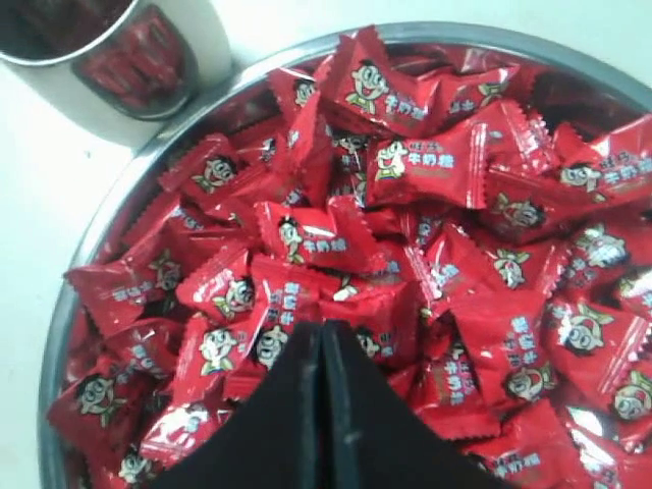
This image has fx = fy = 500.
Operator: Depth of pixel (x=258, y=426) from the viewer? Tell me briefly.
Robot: Pixel (x=258, y=426) lies at roughly 74 millimetres from the camera.
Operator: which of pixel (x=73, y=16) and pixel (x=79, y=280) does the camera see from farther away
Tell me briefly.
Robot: Between pixel (x=73, y=16) and pixel (x=79, y=280), the greater distance from the camera belongs to pixel (x=73, y=16).
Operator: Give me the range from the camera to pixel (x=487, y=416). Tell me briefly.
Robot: Looking through the camera, pixel (x=487, y=416) is about 156 millimetres away.
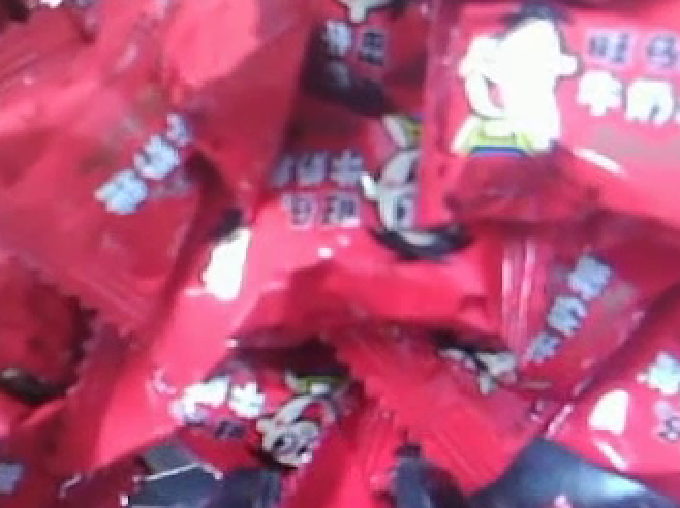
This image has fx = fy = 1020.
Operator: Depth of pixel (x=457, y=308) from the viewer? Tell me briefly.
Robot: Pixel (x=457, y=308) lies at roughly 106 millimetres from the camera.
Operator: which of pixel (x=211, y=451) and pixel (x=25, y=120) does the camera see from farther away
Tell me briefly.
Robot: Between pixel (x=211, y=451) and pixel (x=25, y=120), the greater distance from the camera belongs to pixel (x=211, y=451).
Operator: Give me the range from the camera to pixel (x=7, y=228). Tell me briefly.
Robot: Looking through the camera, pixel (x=7, y=228) is about 108 millimetres away.
